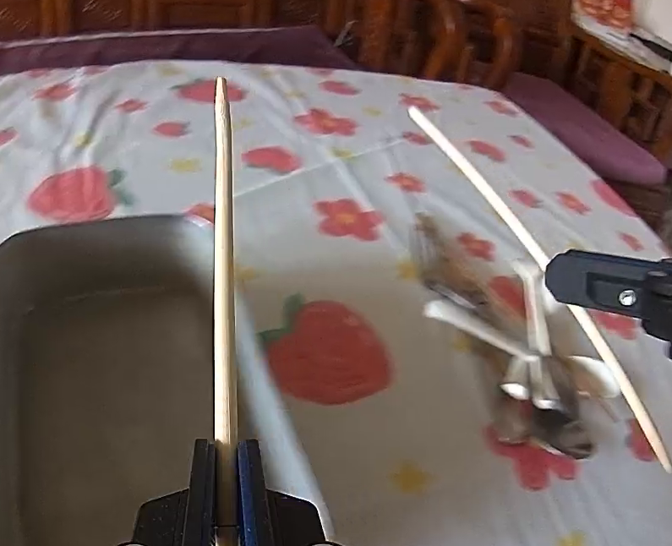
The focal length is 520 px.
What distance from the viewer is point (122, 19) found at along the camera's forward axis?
42.13 inches

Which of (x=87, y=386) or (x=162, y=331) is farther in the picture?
(x=162, y=331)

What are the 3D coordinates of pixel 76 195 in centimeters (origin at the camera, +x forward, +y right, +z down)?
(36.2, -19.6, -6.4)

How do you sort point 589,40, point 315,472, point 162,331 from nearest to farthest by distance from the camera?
point 315,472, point 162,331, point 589,40

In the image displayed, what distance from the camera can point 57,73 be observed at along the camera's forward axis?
21.52 inches

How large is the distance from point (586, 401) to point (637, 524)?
0.09m

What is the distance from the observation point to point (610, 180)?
107.5cm

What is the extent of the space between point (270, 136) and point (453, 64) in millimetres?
503

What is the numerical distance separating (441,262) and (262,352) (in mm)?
171

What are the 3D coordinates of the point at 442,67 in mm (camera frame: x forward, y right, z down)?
(845, 196, -355)

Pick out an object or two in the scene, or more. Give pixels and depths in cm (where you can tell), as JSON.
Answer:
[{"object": "pale wooden chopstick", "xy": [222, 276]}, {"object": "smooth grey oblong tray", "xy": [83, 377], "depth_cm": 24.3}]

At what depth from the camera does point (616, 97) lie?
1322mm

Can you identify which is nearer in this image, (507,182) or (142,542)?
(142,542)

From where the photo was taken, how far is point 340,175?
46.0 cm

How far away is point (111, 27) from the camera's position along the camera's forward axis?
3.511 feet

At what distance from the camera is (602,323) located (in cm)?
39.4

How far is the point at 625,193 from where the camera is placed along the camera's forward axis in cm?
112.6

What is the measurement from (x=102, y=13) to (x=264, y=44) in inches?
15.80
